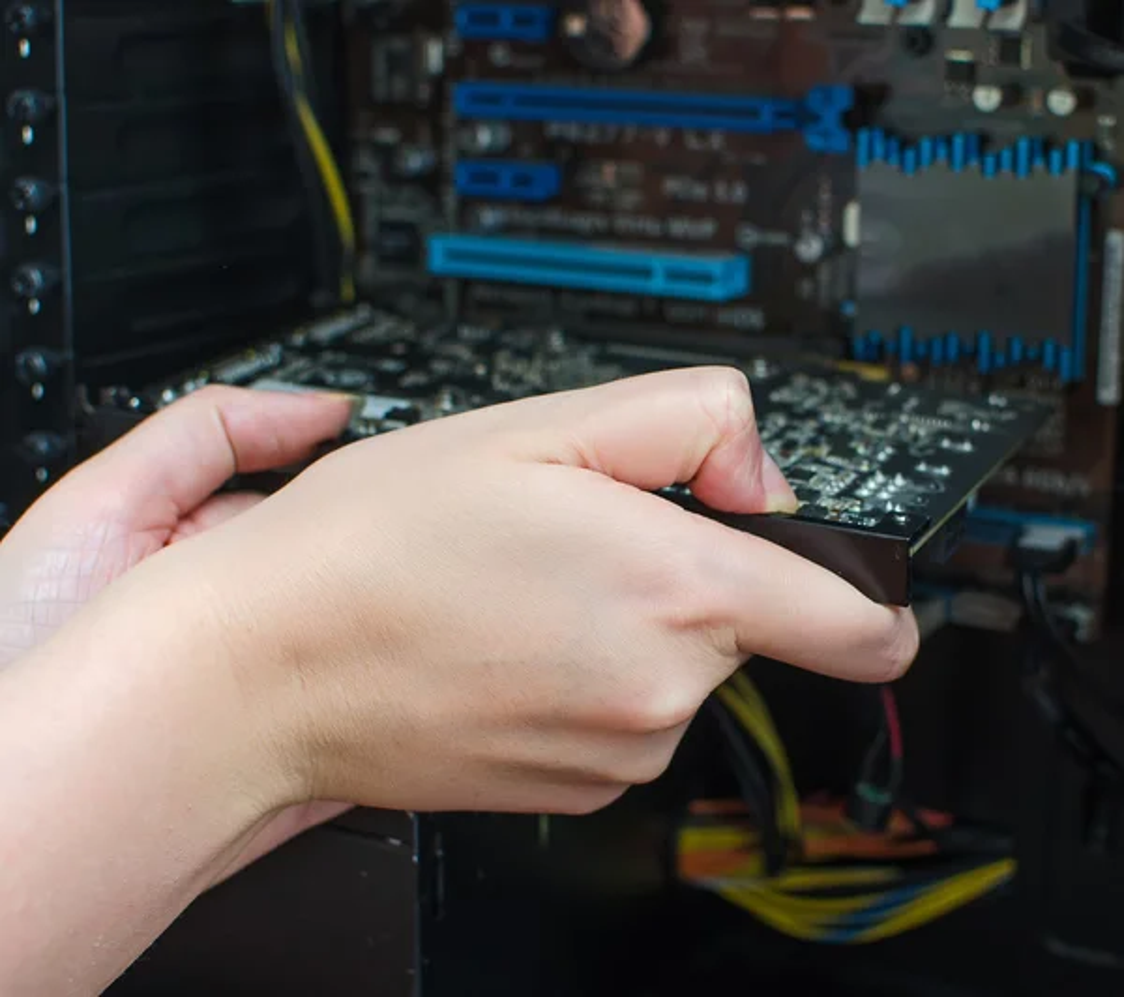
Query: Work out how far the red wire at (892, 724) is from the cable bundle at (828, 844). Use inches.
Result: Approximately 2.8 in.
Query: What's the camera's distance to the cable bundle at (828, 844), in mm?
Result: The depth is 697 mm.
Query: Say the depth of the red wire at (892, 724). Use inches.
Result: It's roughly 25.1 in from the lens.
